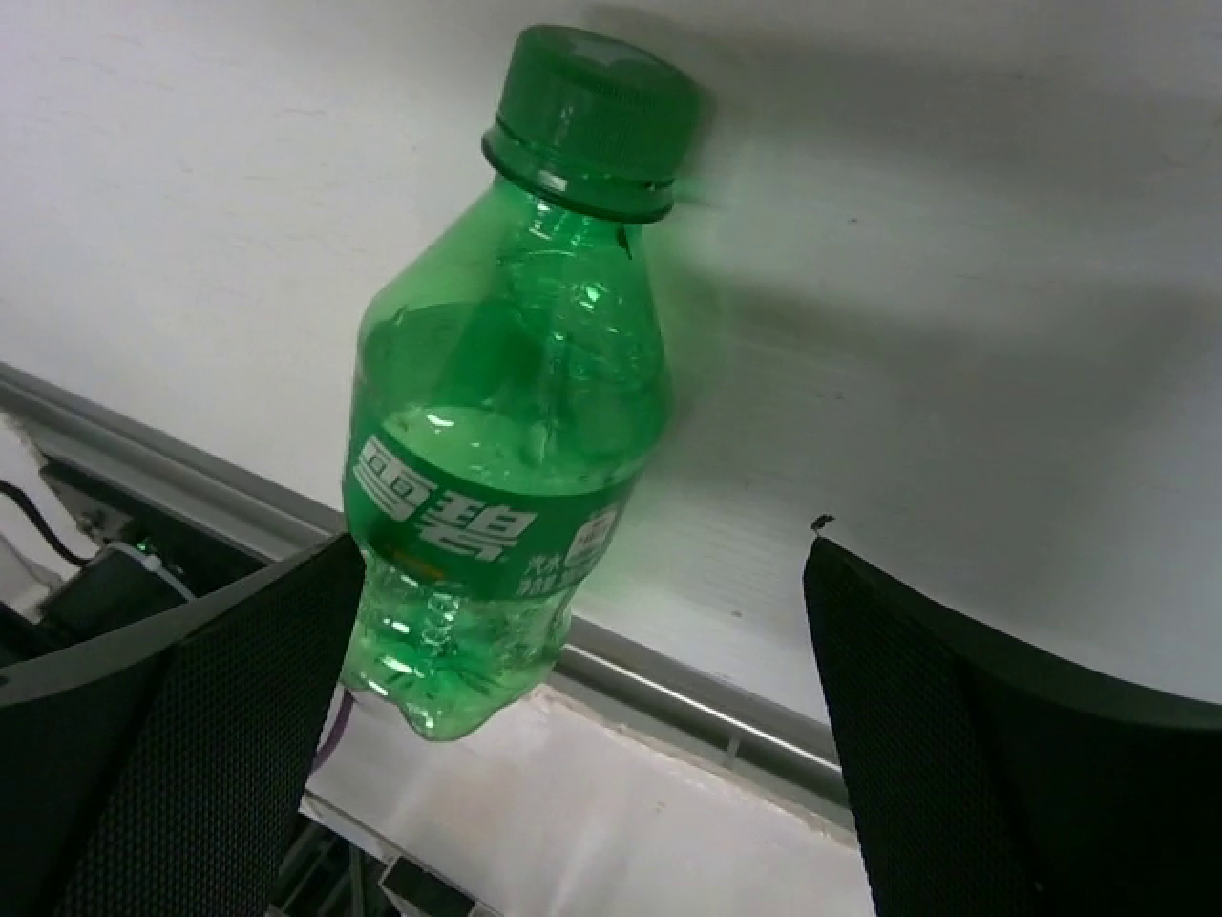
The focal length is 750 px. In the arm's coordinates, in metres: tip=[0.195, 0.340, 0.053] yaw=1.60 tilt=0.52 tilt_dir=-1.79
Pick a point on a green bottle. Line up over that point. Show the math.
Green bottle: pixel (510, 390)
Where the gripper would land: (579, 553)
Gap right in the picture ≈ -0.012 m
Gap up in the picture ≈ 0.038 m
Picture right, in the arm's axes = (cos(yaw), sin(yaw)) = (cos(1.60), sin(1.60)) = (-0.029, 1.000)
Picture up, in the arm's axes = (-sin(yaw), cos(yaw)) = (-1.000, -0.029)
Move = gap right × picture right + gap up × picture up = -0.012 × (-0.029, 1.000) + 0.038 × (-1.000, -0.029) = (-0.038, -0.013) m
Goal = tip + move = (0.195, 0.340) + (-0.038, -0.013) = (0.157, 0.327) m
Distance to move = √((-0.038)² + (-0.013)²) = 0.040 m
Lined up already (within 0.02 m)? 0.040 ≥ 0.02, so no
